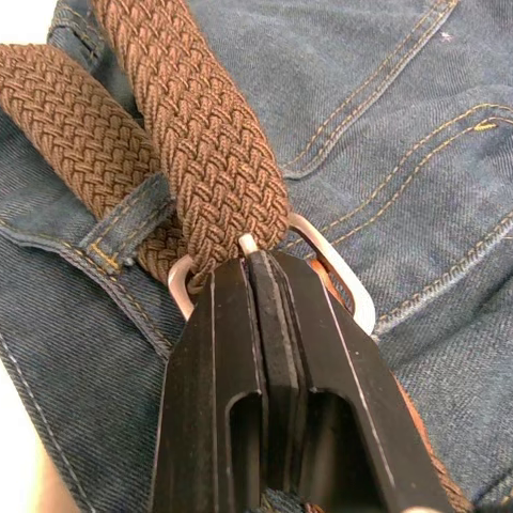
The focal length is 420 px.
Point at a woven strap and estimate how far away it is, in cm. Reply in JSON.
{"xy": [227, 184], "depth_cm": 9.7}
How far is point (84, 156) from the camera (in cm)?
12.2
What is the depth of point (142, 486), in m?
0.100
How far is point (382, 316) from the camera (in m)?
0.117
